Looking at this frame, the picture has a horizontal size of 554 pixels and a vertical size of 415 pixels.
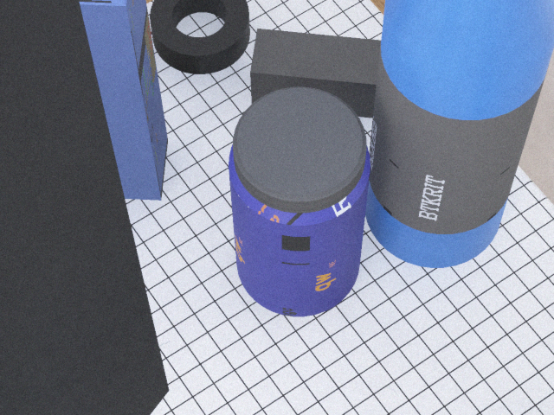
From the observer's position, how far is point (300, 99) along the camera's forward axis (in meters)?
0.604

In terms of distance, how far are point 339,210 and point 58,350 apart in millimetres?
224

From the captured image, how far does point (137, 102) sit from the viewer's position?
63.9 centimetres

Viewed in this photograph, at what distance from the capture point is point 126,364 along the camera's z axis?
1.511ft

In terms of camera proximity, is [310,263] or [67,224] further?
[310,263]

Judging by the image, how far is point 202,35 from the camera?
78.0 cm

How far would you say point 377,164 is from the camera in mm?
655

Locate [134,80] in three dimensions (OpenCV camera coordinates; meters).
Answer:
(-0.068, -0.060, 0.622)

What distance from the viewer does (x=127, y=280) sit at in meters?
0.418

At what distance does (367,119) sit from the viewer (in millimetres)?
751

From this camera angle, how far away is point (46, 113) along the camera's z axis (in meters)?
0.313

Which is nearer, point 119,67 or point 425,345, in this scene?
point 119,67

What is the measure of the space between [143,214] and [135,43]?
145mm

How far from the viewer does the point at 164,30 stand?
75.9 cm

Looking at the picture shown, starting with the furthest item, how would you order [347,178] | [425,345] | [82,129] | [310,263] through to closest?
[425,345]
[310,263]
[347,178]
[82,129]

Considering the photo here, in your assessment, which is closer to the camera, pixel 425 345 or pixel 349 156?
pixel 349 156

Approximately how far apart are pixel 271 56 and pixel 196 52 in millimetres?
48

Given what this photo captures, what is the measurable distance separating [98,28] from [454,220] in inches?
7.99

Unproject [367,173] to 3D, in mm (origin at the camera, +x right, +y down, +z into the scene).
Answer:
(42, -16, 607)

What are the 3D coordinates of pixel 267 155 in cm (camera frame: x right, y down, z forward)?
(-0.4, -2.4, 59.0)

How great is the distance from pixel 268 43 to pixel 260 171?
167 mm

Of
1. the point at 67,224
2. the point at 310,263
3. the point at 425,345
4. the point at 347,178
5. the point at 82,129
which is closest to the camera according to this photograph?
the point at 82,129

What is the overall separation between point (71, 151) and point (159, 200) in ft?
1.284
